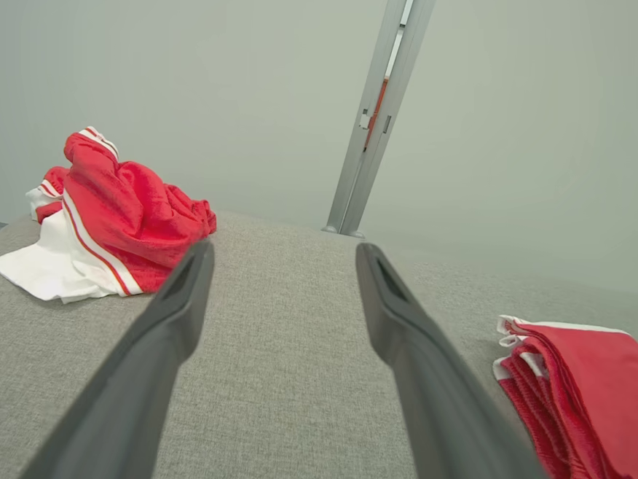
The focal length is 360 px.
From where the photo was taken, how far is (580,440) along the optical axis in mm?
233

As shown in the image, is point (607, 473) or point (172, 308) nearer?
point (172, 308)

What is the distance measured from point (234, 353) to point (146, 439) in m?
0.207

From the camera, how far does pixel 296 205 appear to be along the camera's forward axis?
80.3cm

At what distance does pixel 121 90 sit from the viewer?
667 millimetres

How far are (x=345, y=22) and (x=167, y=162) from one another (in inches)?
17.57

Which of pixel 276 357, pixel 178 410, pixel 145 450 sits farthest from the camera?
pixel 276 357

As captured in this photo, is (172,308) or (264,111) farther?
(264,111)

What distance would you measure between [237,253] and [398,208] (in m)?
0.517

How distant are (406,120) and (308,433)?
2.125 ft

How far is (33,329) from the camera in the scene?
23.4cm

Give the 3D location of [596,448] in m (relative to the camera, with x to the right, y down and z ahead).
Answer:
(0.167, 0.126, 0.229)

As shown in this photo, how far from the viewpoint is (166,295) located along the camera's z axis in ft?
0.269

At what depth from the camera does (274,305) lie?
31.8 centimetres

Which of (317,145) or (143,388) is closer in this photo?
(143,388)

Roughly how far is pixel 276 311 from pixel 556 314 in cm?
33.3

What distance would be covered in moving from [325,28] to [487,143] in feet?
1.292

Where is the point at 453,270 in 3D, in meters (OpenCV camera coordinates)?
(0.173, 0.039, 0.486)

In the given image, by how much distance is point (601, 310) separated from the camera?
1.601ft

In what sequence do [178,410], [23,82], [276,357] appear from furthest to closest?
[23,82] > [276,357] > [178,410]

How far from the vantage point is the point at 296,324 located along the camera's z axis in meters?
0.304

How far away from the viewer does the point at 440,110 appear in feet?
2.386

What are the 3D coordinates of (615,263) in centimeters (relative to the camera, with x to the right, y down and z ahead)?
(69.5, 5.6, 90.5)
